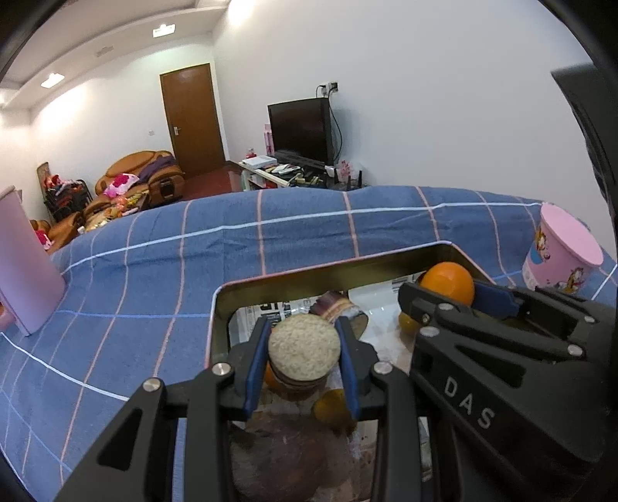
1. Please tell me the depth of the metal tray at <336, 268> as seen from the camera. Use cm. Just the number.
17.7
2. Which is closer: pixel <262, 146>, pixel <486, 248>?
pixel <486, 248>
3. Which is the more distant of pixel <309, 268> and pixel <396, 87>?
pixel <396, 87>
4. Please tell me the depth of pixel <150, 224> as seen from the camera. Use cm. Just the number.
24.5
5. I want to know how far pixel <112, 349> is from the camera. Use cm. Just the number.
16.7
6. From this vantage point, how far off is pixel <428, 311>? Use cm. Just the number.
9.8
